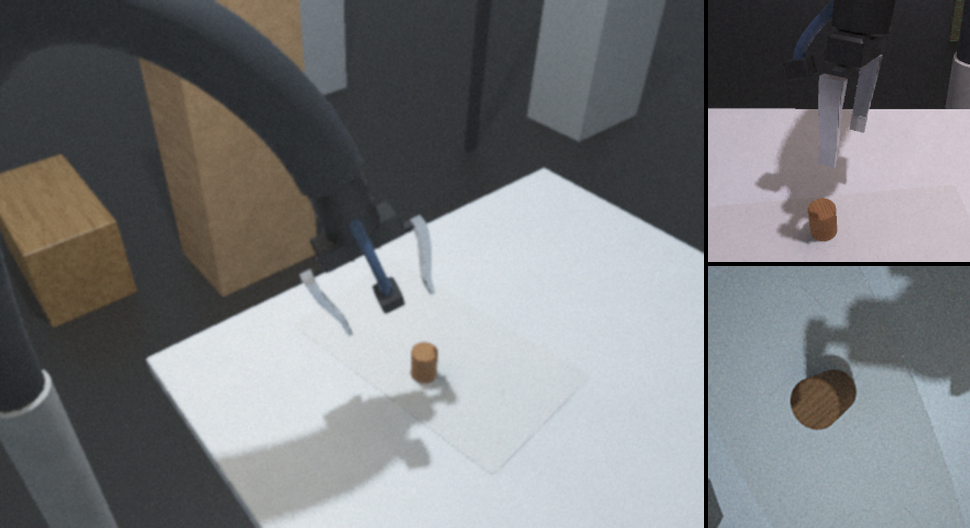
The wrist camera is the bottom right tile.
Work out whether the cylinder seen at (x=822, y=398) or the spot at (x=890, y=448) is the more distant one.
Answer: I think the spot at (x=890, y=448).
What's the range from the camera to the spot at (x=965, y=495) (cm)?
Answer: Maybe 19.9cm.
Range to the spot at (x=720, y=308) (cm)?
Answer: 23.4cm or so.
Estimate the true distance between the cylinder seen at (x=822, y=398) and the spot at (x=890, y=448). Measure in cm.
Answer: It's about 8.2cm.
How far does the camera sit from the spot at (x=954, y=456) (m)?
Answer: The spot at (x=954, y=456) sits about 0.195m away.
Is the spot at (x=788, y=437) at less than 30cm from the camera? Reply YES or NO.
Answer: YES
